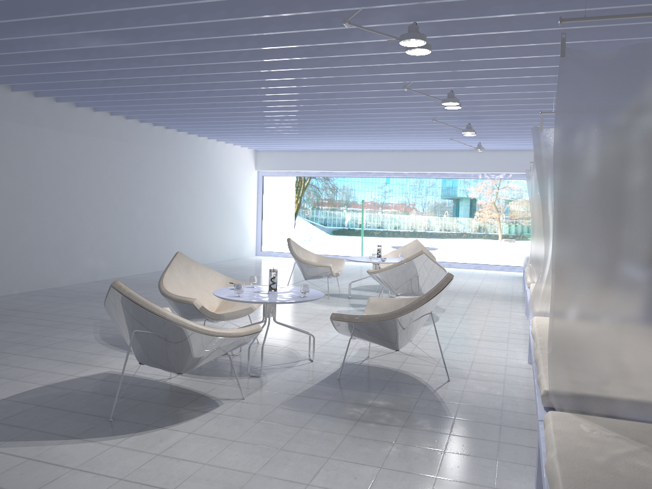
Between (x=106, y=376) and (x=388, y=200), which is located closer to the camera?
(x=106, y=376)

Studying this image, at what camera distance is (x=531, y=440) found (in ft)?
9.64

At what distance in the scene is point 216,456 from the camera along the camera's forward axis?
2.64m

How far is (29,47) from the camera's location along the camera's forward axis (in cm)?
490

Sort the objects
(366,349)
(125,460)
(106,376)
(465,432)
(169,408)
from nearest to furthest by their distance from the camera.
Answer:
(125,460) → (465,432) → (169,408) → (106,376) → (366,349)

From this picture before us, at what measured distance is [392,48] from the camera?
4.58 meters

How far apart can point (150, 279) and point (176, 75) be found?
3.96 m

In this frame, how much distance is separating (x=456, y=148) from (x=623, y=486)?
10.2 metres

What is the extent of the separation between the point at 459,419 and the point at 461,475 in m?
0.71

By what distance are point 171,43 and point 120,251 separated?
4.76 meters

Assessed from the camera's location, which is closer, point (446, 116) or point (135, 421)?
point (135, 421)

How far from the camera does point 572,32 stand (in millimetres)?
4149

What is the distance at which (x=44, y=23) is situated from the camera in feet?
14.4

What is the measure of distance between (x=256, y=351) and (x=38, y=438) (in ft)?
6.55

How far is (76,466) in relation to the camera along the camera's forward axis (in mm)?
2499

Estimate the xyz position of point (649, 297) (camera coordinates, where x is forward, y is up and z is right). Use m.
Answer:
(2.23, -0.21, 1.28)

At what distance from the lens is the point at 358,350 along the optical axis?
15.5 ft

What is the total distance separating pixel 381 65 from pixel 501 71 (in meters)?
1.13

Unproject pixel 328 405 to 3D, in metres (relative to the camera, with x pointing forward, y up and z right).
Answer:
(3.37, -0.96, 0.01)

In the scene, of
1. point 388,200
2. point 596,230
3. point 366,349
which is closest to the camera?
point 596,230

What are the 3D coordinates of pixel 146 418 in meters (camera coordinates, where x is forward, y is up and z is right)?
(3.09, -0.95, -0.98)

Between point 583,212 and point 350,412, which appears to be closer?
point 583,212

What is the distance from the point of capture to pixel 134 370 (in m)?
3.96
